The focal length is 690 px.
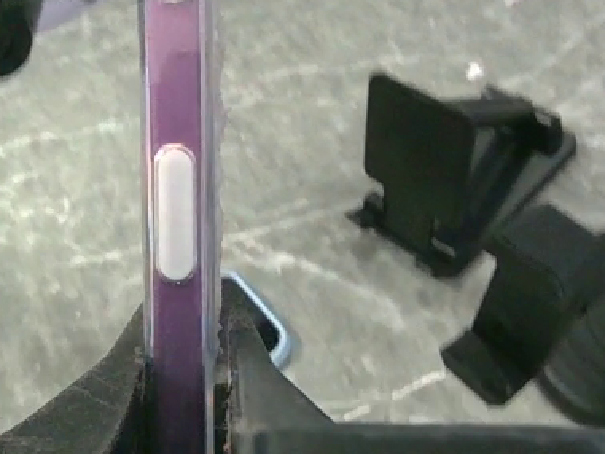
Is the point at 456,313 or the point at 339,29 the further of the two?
the point at 339,29

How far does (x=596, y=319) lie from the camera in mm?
347

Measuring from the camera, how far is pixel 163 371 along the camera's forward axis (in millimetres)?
99

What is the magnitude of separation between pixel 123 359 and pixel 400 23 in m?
0.467

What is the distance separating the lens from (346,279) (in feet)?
1.373

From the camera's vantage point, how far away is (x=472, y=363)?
246 mm

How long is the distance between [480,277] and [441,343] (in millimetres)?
44

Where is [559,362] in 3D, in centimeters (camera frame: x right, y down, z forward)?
(12.2, 6.5, 34.3)

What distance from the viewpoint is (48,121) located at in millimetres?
599

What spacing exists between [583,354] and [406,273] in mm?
105

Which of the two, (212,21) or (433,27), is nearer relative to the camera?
(212,21)

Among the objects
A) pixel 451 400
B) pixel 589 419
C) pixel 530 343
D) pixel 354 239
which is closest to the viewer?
pixel 530 343

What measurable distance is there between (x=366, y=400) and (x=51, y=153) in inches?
13.95

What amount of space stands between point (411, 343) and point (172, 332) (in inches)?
11.73

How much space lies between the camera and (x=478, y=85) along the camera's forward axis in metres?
0.471

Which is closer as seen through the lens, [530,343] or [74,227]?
[530,343]

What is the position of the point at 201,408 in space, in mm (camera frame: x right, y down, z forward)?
(-13, 23, 86)

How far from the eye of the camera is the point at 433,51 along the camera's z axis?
49.9 cm

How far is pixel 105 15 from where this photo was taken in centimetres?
66.4

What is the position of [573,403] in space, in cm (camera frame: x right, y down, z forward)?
(12.5, 8.2, 33.4)

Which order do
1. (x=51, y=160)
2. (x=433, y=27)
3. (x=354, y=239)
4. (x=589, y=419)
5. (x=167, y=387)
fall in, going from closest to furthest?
(x=167, y=387) → (x=589, y=419) → (x=354, y=239) → (x=433, y=27) → (x=51, y=160)

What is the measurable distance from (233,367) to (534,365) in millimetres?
164

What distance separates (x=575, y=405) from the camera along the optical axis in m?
0.333
